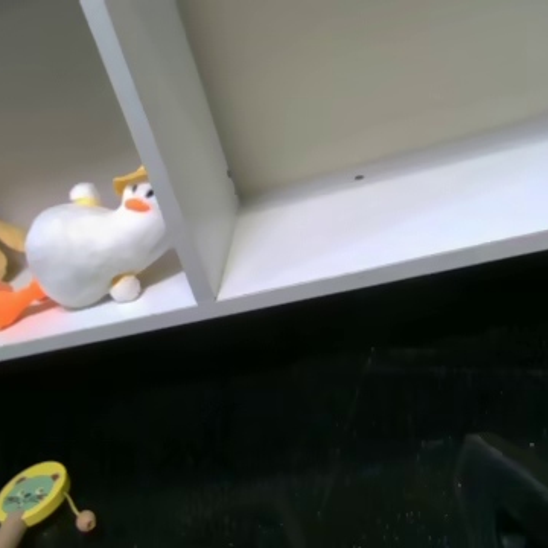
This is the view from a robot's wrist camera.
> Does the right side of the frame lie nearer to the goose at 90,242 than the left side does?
No.
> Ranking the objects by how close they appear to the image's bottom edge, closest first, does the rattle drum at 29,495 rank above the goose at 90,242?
Yes.
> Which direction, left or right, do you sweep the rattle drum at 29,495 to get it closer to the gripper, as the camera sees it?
Right.
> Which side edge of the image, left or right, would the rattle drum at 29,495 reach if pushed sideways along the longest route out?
Right.
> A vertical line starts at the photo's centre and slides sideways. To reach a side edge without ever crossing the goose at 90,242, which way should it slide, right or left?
Right.
